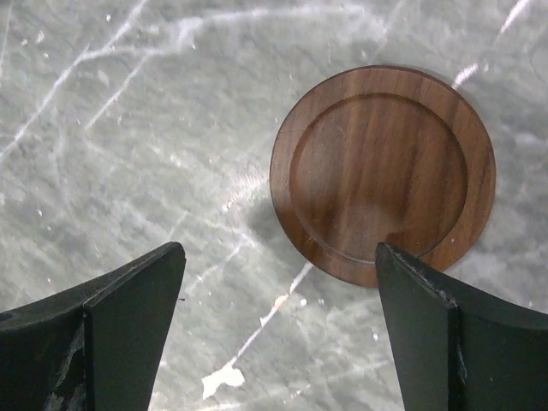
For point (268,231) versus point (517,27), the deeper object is point (268,231).
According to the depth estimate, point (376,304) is 16 cm from the camera.
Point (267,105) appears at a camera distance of 17 cm.
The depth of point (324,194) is 16 cm.
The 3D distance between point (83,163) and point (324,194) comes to 14 cm.
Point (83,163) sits 22 cm from the camera.
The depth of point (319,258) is 16 cm.
